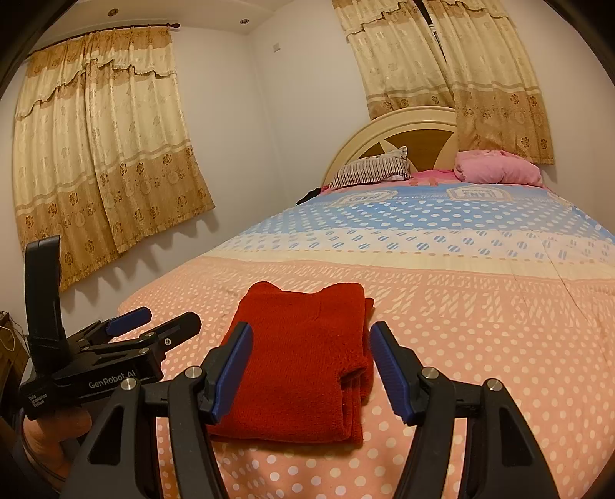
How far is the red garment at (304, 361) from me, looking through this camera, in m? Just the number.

0.206

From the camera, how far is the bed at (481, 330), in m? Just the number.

0.237

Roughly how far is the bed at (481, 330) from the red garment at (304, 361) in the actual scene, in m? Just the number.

0.227

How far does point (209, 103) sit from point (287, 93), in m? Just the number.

0.792

